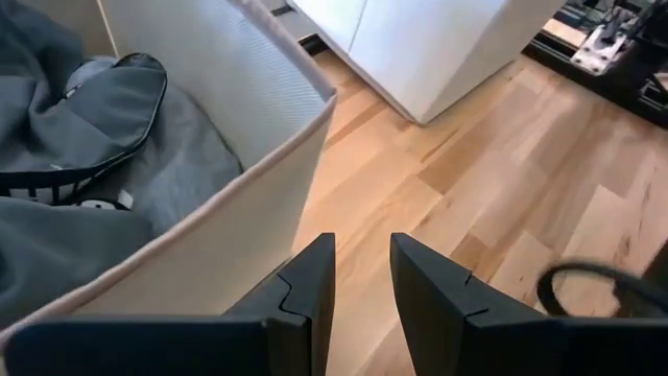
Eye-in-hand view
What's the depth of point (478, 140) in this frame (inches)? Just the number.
17.4

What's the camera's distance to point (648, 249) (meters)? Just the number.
0.377

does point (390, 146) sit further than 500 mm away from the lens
No.

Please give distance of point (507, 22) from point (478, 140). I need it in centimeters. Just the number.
14.6

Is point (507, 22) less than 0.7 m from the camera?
Yes.

